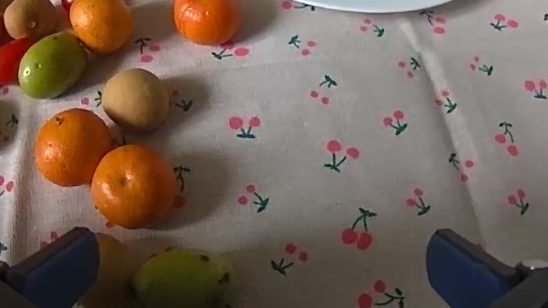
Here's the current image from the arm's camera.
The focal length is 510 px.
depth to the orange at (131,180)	7 inches
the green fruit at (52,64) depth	9 inches
